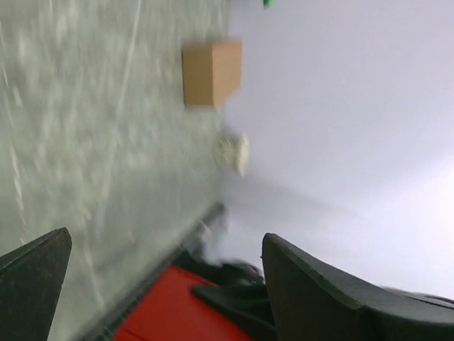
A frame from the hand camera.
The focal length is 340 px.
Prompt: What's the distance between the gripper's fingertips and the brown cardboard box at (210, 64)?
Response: About 0.431 metres.

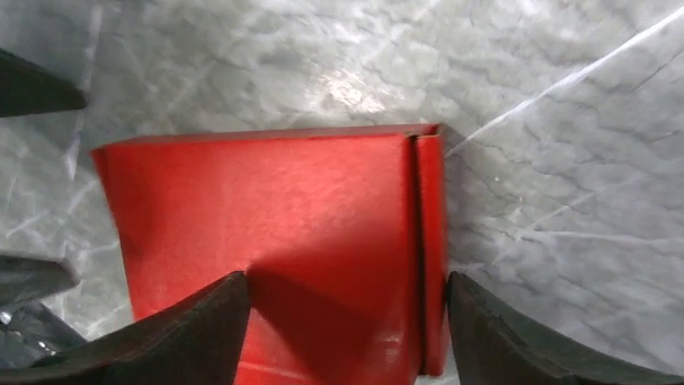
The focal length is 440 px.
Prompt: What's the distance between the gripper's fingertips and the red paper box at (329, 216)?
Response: About 0.028 metres.

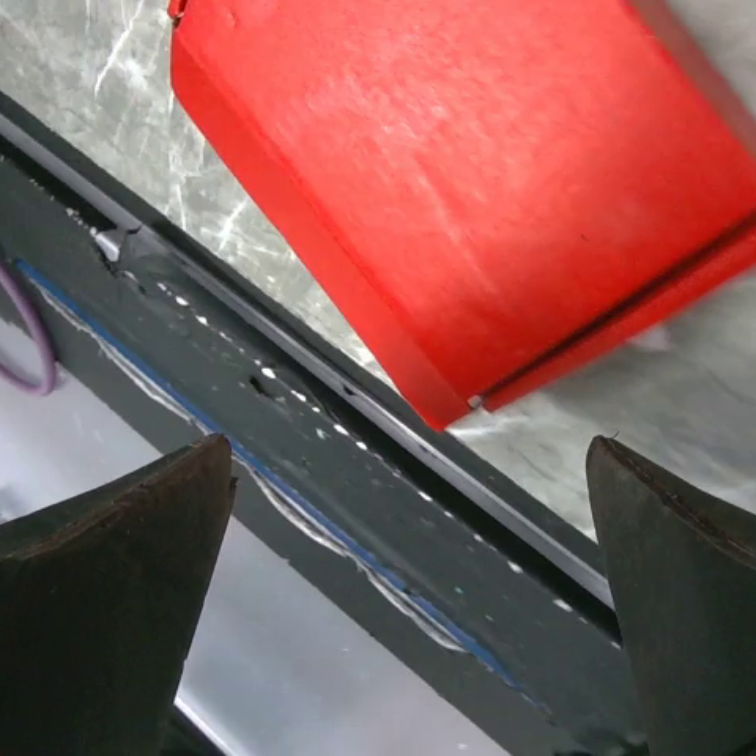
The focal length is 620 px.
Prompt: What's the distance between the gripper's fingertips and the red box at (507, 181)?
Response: About 0.066 metres.

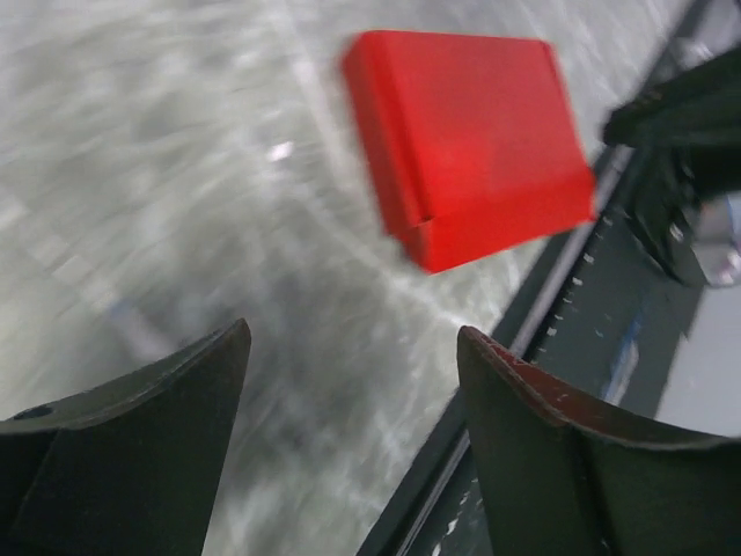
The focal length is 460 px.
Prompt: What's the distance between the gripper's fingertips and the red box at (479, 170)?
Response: About 0.100 metres.

